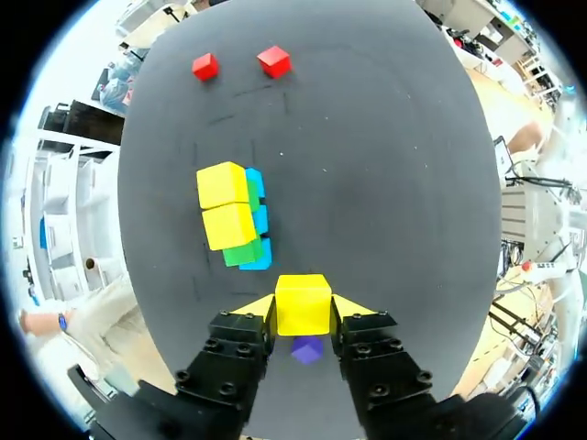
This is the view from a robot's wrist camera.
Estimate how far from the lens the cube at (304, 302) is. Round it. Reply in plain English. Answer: The distance between the lens and the cube at (304, 302) is 10 centimetres.
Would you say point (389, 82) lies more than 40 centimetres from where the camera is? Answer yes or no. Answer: No.
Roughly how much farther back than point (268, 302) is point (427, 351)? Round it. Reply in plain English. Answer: Relative to point (268, 302), point (427, 351) is further back by 13 centimetres.
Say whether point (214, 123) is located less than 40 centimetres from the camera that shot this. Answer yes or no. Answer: Yes.
